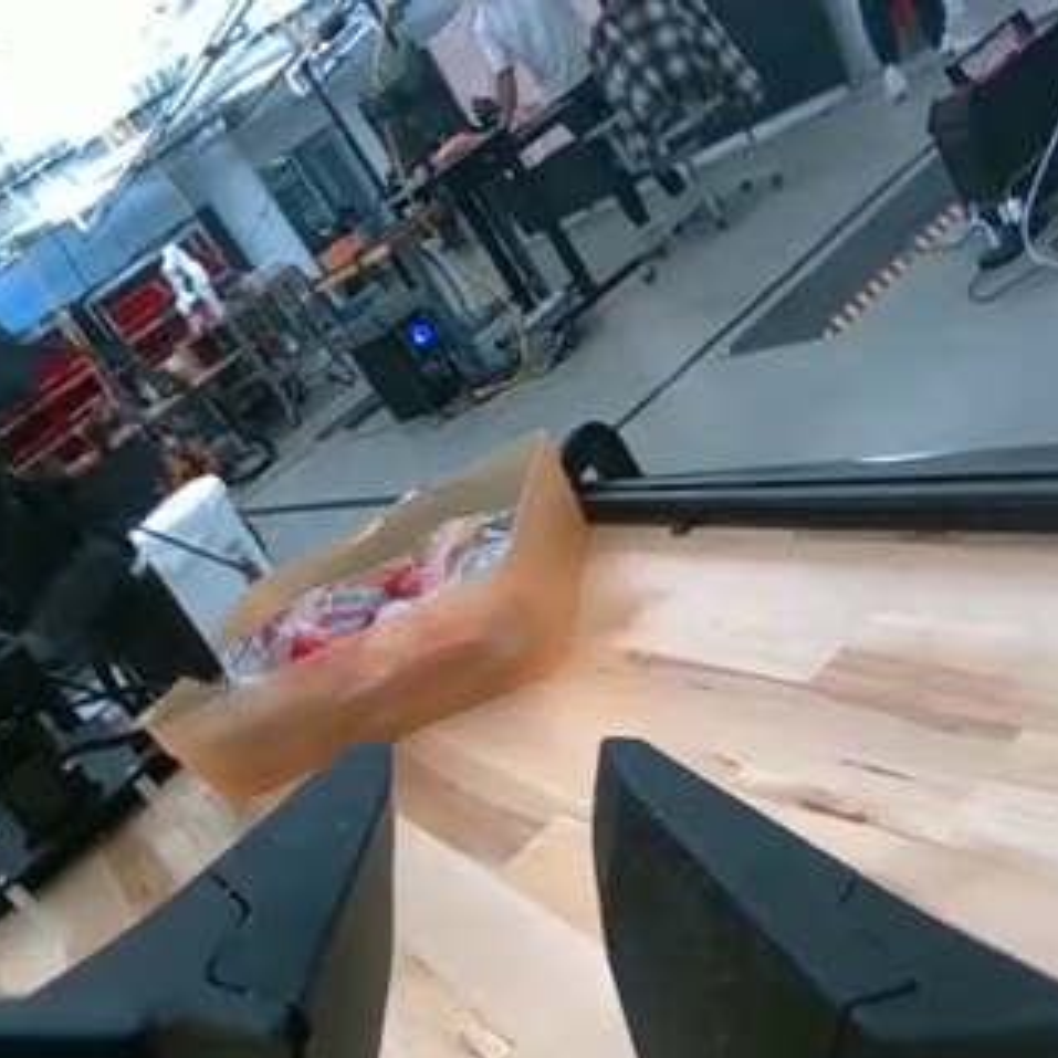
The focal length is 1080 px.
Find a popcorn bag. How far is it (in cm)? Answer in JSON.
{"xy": [389, 631], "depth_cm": 57.9}
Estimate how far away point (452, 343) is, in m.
4.793
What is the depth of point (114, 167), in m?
4.794
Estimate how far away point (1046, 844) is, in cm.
30.6
